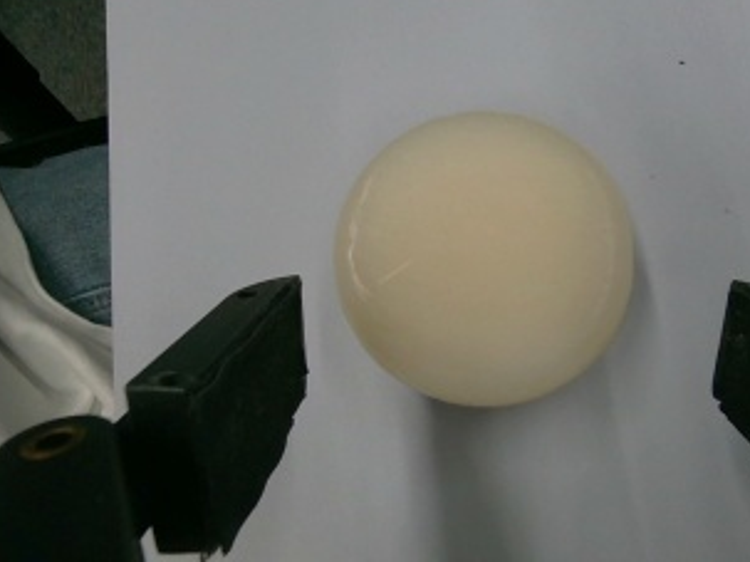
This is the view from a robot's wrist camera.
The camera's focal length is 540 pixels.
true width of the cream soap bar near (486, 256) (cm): 6.2
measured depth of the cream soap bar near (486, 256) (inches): 4.3
